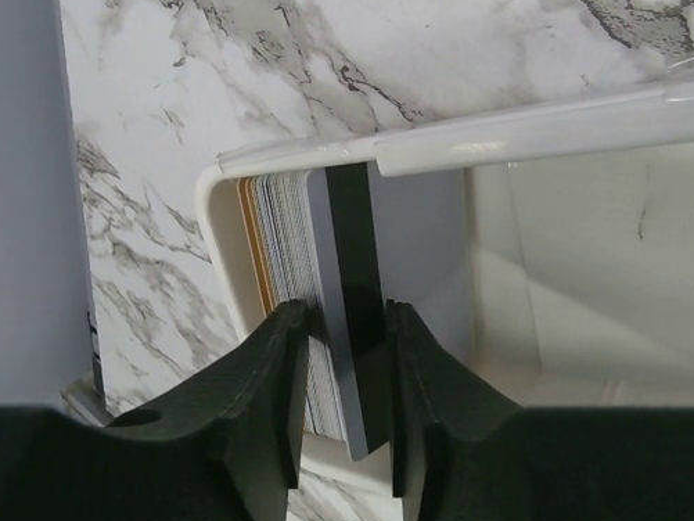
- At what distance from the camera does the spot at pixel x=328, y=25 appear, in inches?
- about 6.9 inches
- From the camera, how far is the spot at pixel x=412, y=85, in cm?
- about 16.6 centimeters
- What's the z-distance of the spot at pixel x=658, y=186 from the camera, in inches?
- about 5.1 inches
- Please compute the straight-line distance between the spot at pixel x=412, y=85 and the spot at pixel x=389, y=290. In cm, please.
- about 6.7 centimeters
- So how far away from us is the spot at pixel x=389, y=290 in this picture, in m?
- about 0.144 meters
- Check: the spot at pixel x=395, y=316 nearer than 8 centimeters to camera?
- no
